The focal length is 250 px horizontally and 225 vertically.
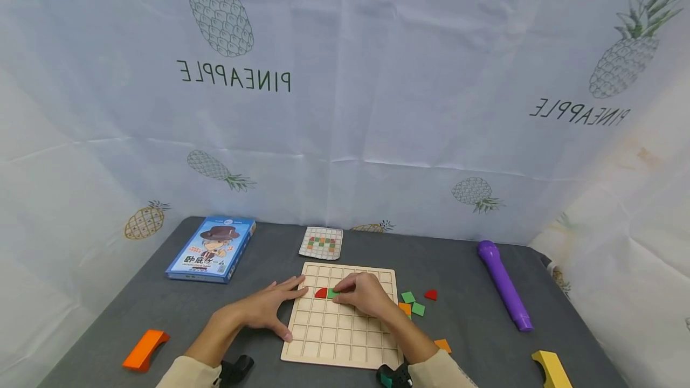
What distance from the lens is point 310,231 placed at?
27.34 inches

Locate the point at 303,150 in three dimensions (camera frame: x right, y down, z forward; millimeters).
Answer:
(-88, -101, 521)

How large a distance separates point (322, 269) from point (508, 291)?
0.429m

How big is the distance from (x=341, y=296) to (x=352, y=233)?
0.225m

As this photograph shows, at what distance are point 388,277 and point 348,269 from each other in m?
0.097

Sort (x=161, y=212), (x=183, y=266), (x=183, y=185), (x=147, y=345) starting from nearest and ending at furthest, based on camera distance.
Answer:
1. (x=147, y=345)
2. (x=183, y=266)
3. (x=183, y=185)
4. (x=161, y=212)

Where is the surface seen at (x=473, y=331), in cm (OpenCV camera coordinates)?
(26.2, 31.4, 50.8)

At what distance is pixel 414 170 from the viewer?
1.833 ft

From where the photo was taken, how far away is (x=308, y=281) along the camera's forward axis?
22.57 inches

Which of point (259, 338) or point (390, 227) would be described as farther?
point (390, 227)

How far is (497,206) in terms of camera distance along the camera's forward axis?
628 millimetres

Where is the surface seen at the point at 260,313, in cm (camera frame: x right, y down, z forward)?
(-14.9, 23.2, 43.3)

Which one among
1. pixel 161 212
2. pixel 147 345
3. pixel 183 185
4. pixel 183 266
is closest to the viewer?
pixel 147 345

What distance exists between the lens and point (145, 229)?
68.2 centimetres

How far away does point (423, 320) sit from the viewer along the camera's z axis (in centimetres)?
52.2

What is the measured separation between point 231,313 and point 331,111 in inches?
16.47

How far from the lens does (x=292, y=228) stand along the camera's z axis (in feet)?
2.334

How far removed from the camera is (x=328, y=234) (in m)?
0.688

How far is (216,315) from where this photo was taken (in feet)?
1.323

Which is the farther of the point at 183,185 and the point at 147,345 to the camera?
the point at 183,185

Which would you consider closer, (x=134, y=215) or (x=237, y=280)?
(x=237, y=280)

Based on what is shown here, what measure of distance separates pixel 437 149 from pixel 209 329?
0.545 metres

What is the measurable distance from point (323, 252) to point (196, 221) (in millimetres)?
359
